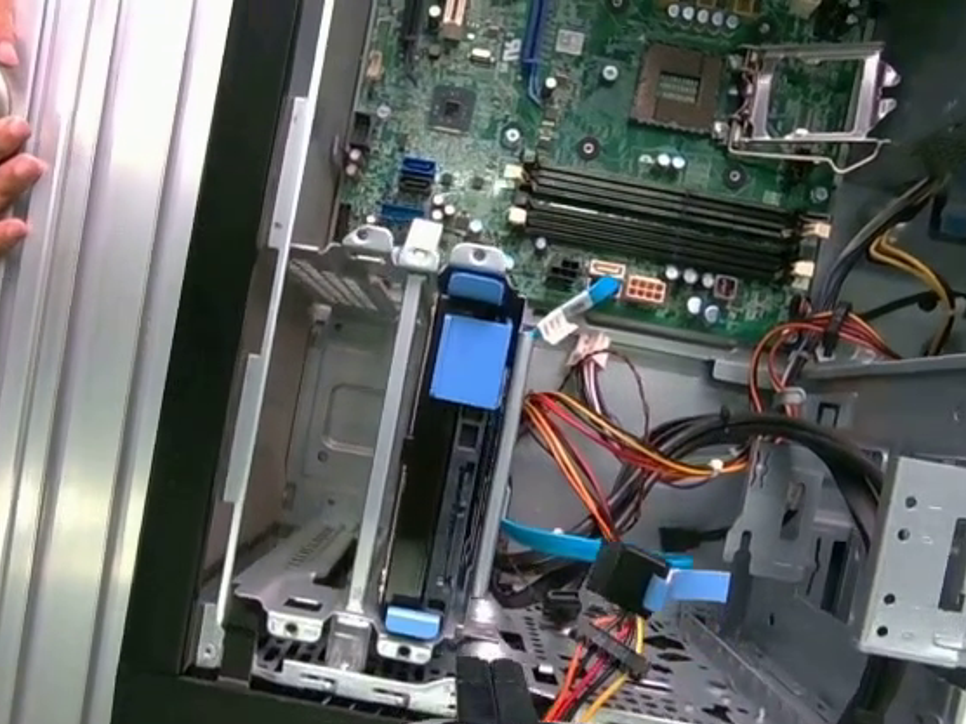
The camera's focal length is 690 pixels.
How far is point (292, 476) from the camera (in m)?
0.368
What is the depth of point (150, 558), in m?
0.199
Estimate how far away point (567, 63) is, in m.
0.345
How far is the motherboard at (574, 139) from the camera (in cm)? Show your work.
Actual size ≈ 24.4 cm
Edges: (357, 109), (835, 177)
Size in pixels = √((835 - 357)² + (177 - 109)²) = 483 px
Distance from the camera = focal length · actual size / size in pixels = 690 · 24.4 / 483 = 34.9 cm
